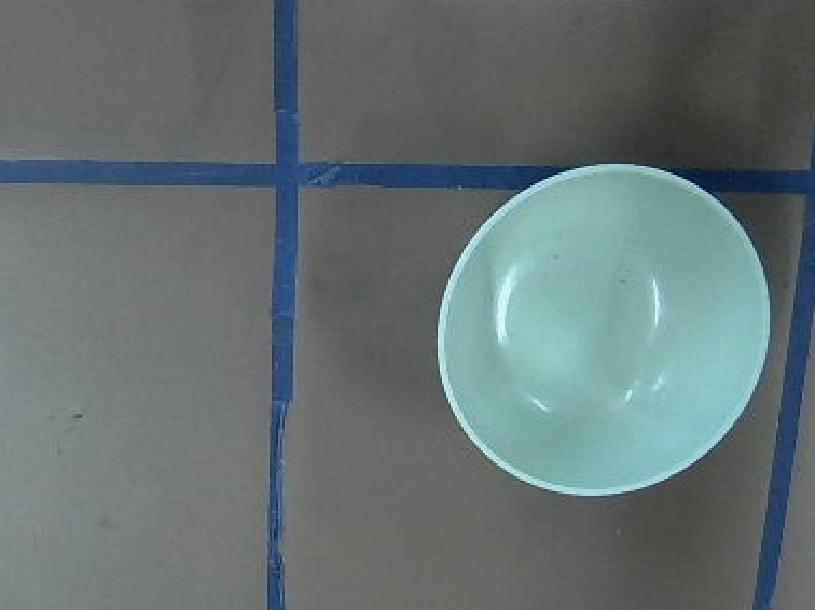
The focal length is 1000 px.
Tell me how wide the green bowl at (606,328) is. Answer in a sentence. The width across the green bowl at (606,328) works out to 13.3 centimeters.
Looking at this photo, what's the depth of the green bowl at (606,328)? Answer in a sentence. From the lens, the green bowl at (606,328) is about 45.2 centimeters away.
